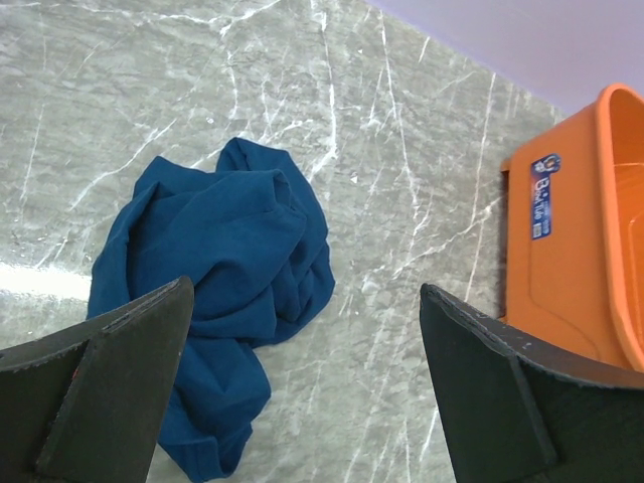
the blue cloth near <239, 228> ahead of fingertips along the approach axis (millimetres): 104
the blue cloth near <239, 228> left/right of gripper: left
